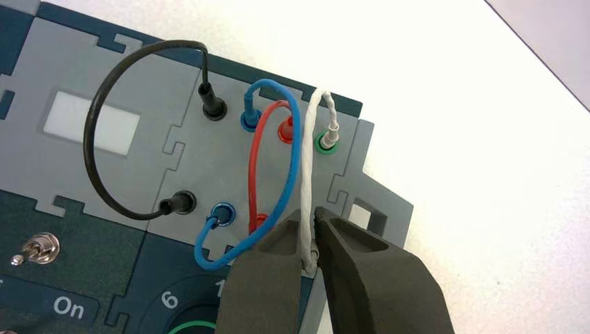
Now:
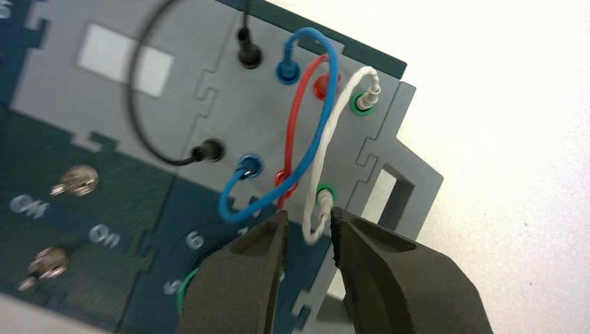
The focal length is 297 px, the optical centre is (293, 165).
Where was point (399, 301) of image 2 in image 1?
on the gripper
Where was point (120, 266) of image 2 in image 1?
out of view
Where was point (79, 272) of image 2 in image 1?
out of view
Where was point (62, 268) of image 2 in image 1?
out of view
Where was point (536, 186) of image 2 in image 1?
[499, 239]
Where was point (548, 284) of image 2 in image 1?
out of view
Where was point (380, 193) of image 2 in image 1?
hidden
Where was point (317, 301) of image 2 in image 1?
out of view
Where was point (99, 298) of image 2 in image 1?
out of view
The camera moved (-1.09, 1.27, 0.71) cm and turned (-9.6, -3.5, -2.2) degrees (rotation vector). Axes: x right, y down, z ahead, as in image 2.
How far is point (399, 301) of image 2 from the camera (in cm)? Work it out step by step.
Match in image 1: it moves with the camera, so can't triangulate
Depth ≈ 7.5 cm
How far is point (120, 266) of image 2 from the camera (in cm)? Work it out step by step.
Match in image 1: out of view, so can't triangulate
Depth ≈ 17.3 cm
